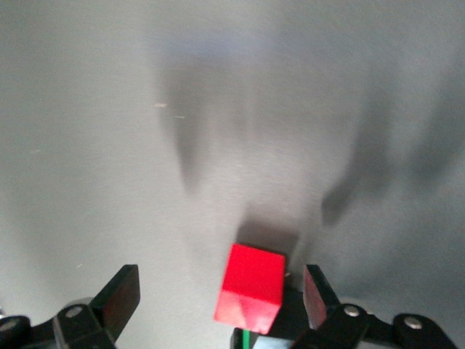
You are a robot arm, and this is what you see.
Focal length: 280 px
Set the gripper width for the red cube: how wide is it?
(A) 24 centimeters
(B) 13 centimeters
(C) 7 centimeters
(D) 3 centimeters
(D) 3 centimeters
What's the distance to the red cube from the camera position?
(A) 31 centimeters
(B) 15 centimeters
(C) 131 centimeters
(D) 64 centimeters
(B) 15 centimeters
